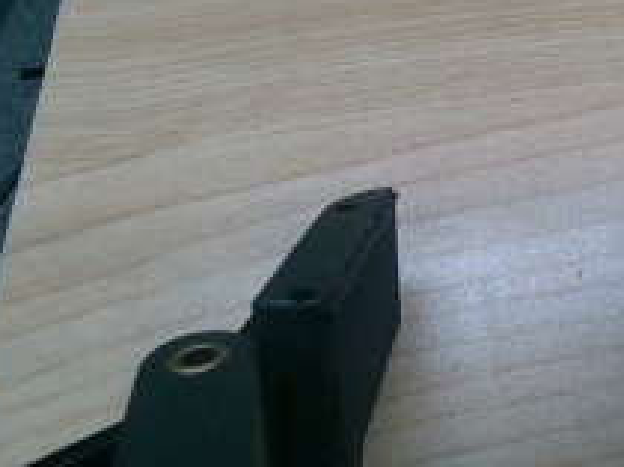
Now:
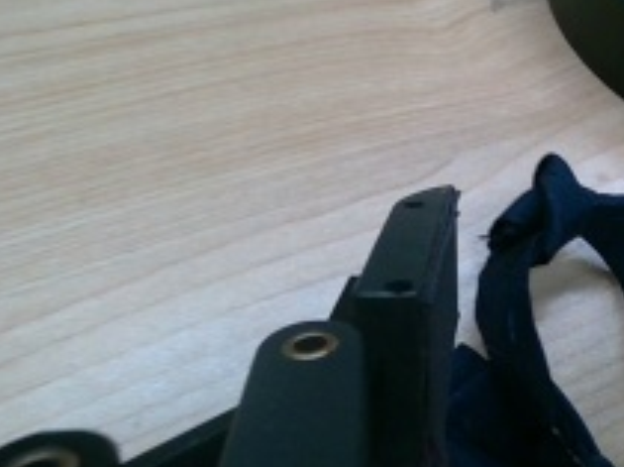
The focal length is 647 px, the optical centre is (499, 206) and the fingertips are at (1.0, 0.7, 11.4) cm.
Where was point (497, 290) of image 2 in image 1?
out of view
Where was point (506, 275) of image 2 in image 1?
out of view
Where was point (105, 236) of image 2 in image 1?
[528, 66]
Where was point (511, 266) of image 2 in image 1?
out of view
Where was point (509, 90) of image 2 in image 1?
out of view
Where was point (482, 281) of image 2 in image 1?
out of view
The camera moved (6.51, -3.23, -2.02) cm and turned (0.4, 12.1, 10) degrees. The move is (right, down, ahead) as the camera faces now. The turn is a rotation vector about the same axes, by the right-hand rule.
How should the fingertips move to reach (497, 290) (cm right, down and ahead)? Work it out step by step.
Match in image 1: out of view, so can't triangulate
Depth by eye ≈ 13.7 cm
Right of the camera = (x − centre x) × depth / focal length = (497 − 499) × 13.7 / 647 = 0.0 cm
Down from the camera = (y − centre y) × depth / focal length = (290 − 206) × 13.7 / 647 = 1.8 cm
Offset = (right, down, depth) − fingertips = (0.0, 1.8, 13.7) − (1.0, 0.7, 11.4) = (-1.0, 1.1, 2.3) cm
Would closing now pinch that exact spot? no
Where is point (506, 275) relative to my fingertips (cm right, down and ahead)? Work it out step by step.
Match in image 1: out of view, so can't triangulate
Depth by eye ≈ 13.9 cm
Right of the camera = (x − centre x) × depth / focal length = (506 − 499) × 13.9 / 647 = 0.2 cm
Down from the camera = (y − centre y) × depth / focal length = (275 − 206) × 13.9 / 647 = 1.5 cm
Offset = (right, down, depth) − fingertips = (0.2, 1.5, 13.9) − (1.0, 0.7, 11.4) = (-0.8, 0.8, 2.5) cm
Would closing now pinch that exact spot? no
